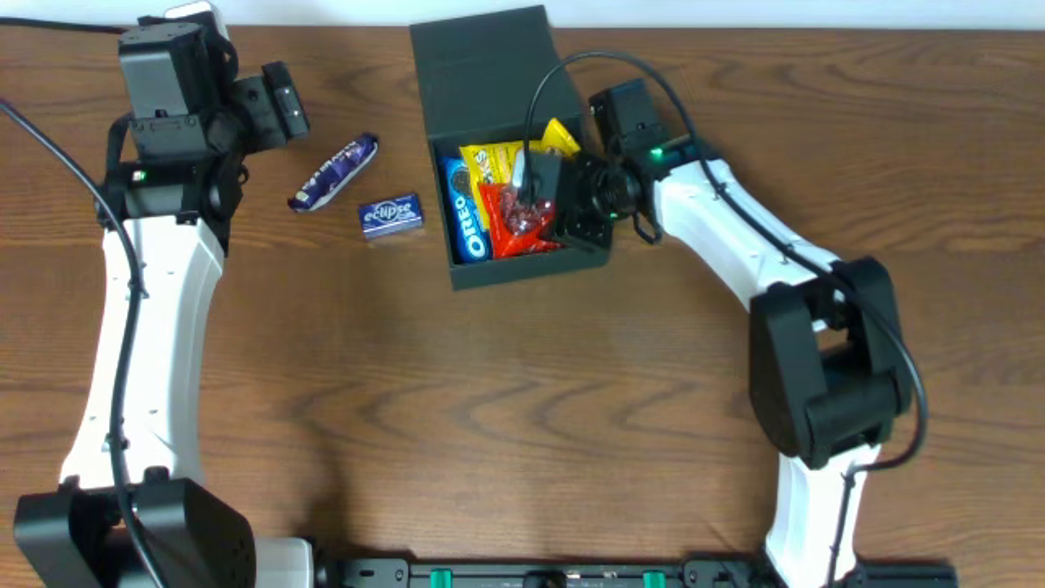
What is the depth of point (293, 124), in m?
0.689
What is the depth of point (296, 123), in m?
0.688
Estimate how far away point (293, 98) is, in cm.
67.5
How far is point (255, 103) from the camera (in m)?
0.654
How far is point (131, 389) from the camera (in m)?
0.431
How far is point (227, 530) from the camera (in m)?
0.453
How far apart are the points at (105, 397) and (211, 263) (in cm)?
11.5
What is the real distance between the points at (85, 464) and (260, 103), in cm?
35.8
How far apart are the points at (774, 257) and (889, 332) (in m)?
0.090
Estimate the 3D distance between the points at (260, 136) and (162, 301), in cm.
25.5
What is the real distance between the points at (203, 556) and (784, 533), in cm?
47.2
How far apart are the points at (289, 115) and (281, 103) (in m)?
0.012
